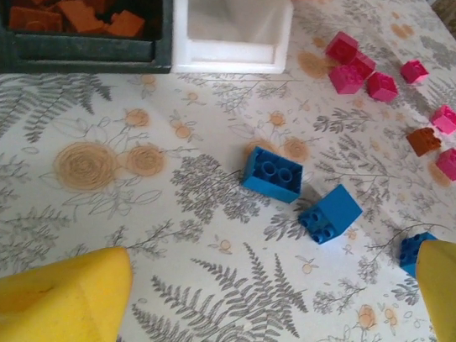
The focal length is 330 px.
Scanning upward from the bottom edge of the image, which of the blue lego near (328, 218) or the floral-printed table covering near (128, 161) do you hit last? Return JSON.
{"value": "the floral-printed table covering"}
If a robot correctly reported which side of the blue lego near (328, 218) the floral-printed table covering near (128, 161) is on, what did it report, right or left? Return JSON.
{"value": "left"}
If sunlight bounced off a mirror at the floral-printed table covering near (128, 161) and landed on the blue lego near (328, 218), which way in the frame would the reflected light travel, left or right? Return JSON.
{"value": "right"}
